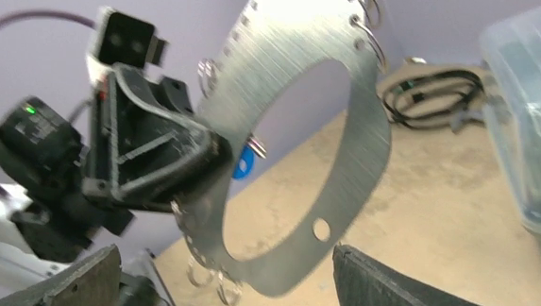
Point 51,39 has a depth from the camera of 25.0 inches.
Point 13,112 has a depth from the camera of 11.7 inches.
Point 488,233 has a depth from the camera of 19.5 inches.
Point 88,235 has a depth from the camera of 14.4 inches.
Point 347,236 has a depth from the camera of 23.4 inches.
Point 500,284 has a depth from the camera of 17.3 inches.
